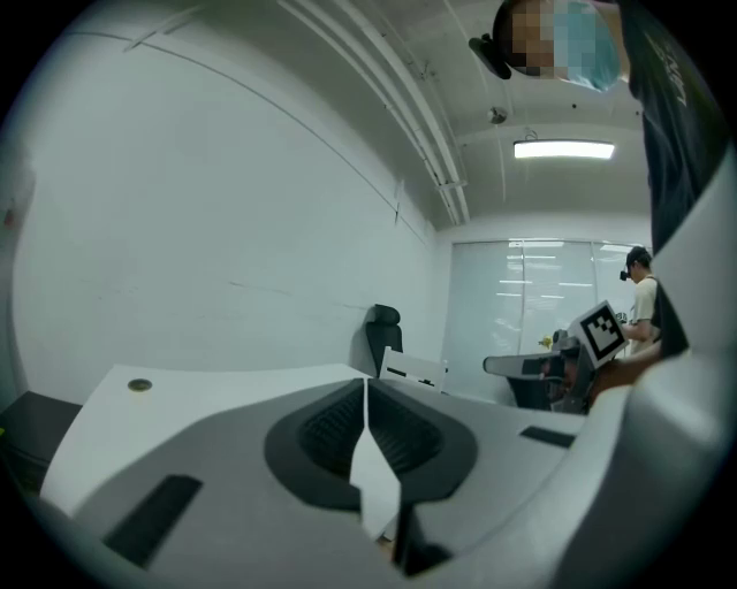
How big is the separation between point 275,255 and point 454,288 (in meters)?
2.558

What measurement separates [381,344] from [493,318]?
189.0 centimetres

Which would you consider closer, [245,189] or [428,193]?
[245,189]

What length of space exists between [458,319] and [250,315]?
2.629 meters

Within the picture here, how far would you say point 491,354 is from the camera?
82.06 inches

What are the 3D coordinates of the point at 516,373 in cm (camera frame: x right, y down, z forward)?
(18.3, 9.5, 16.2)

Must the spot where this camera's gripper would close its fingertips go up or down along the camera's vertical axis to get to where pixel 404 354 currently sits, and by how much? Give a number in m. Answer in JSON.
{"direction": "down", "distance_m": 0.281}

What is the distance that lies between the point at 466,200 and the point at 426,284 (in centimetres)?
177.4

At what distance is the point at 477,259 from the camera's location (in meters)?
2.422

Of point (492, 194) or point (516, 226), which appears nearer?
point (516, 226)

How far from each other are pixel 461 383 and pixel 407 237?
2.236 m

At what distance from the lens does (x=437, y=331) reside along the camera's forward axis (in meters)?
2.601

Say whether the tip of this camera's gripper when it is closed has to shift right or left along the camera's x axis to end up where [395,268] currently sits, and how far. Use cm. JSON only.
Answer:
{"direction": "right", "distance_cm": 29.8}

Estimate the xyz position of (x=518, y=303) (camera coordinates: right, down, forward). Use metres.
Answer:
(2.149, 0.111, 1.981)

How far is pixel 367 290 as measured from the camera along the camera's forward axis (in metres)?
1.436

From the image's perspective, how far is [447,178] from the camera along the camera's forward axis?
1891 mm

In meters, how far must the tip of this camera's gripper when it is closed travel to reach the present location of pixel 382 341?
1.325

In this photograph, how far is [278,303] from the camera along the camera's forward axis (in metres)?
0.849

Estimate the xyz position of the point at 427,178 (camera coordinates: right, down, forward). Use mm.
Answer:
(1056, -1999, 2553)

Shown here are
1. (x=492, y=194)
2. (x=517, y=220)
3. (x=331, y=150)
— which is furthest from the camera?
(x=492, y=194)

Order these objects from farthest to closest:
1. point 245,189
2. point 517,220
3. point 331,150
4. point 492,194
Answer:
point 492,194
point 517,220
point 331,150
point 245,189

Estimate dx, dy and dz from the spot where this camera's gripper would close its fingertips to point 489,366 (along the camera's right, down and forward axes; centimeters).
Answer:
(16.3, 4.5, 9.0)

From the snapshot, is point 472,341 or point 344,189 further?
point 472,341

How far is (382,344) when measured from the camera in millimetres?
1369

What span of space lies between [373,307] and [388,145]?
1835 millimetres

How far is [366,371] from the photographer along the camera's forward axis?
4.889ft

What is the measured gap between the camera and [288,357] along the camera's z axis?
903 millimetres
